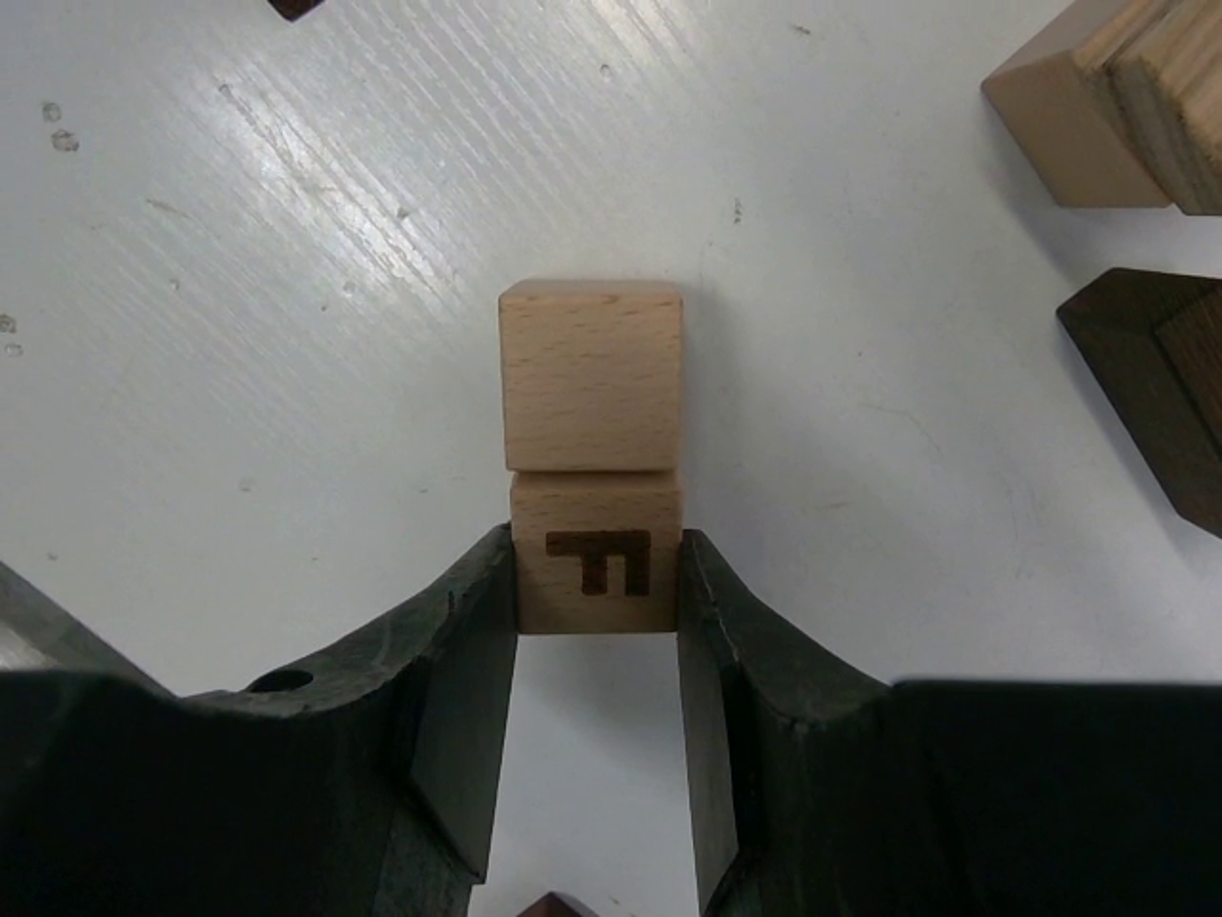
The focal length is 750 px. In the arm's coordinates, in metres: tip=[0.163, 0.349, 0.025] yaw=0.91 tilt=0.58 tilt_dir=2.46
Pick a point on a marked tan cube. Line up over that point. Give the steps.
Marked tan cube: pixel (573, 501)
Going straight down, the gripper lands at: (599, 547)
Gap right in the image ≈ -0.003 m
Gap up in the image ≈ 0.015 m
Image right, in the arm's axes = (cos(yaw), sin(yaw)) = (cos(0.91), sin(0.91)) = (0.614, 0.790)
Image up, in the arm's axes = (-sin(yaw), cos(yaw)) = (-0.790, 0.614)
Move = gap right × image right + gap up × image up = -0.003 × (0.614, 0.790) + 0.015 × (-0.790, 0.614) = (-0.014, 0.007) m
Goal = tip + move = (0.163, 0.349) + (-0.014, 0.007) = (0.149, 0.356) m
Distance to move = √((-0.014)² + 0.007²) = 0.016 m
Lined up before the move (within 0.02 m)? 0.016 < 0.02, so yes
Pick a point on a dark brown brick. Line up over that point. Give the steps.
Dark brown brick: pixel (1146, 383)
Going straight down, the gripper lands at: (599, 547)
Gap right in the image ≈ 0.102 m
Gap up in the image ≈ 0.033 m
Image right, in the arm's axes = (cos(yaw), sin(yaw)) = (cos(0.91), sin(0.91)) = (0.614, 0.790)
Image up, in the arm's axes = (-sin(yaw), cos(yaw)) = (-0.790, 0.614)
Move = gap right × image right + gap up × image up = 0.102 × (0.614, 0.790) + 0.033 × (-0.790, 0.614) = (0.037, 0.101) m
Goal = tip + move = (0.163, 0.349) + (0.037, 0.101) = (0.200, 0.450) m
Distance to move = √(0.037² + 0.101²) = 0.108 m
Lined up before the move (within 0.02 m)? 0.108 ≥ 0.02, so no
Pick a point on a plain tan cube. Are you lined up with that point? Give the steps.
Plain tan cube: pixel (590, 373)
Going straight down, the gripper lands at: (599, 547)
Gap right in the image ≈ 0.001 m
Gap up in the image ≈ 0.038 m
Image right, in the arm's axes = (cos(yaw), sin(yaw)) = (cos(0.91), sin(0.91)) = (0.614, 0.790)
Image up, in the arm's axes = (-sin(yaw), cos(yaw)) = (-0.790, 0.614)
Move = gap right × image right + gap up × image up = 0.001 × (0.614, 0.790) + 0.038 × (-0.790, 0.614) = (-0.029, 0.024) m
Goal = tip + move = (0.163, 0.349) + (-0.029, 0.024) = (0.134, 0.373) m
Distance to move = √((-0.029)² + 0.024²) = 0.038 m
Lined up (within 0.02 m)? 0.038 ≥ 0.02, so no
